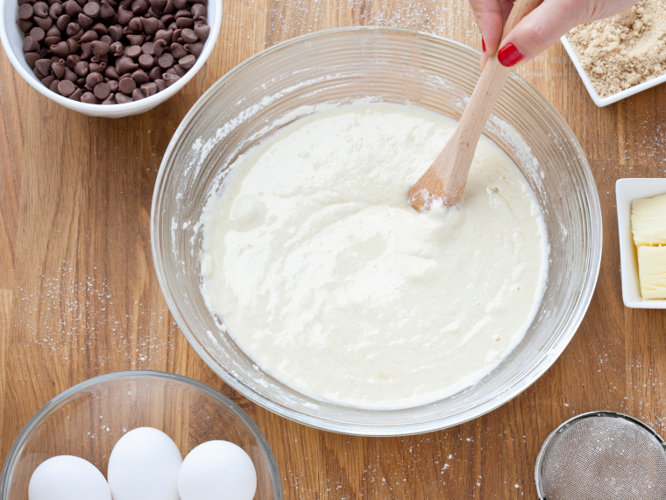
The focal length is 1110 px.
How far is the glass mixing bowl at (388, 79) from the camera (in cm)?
68.2
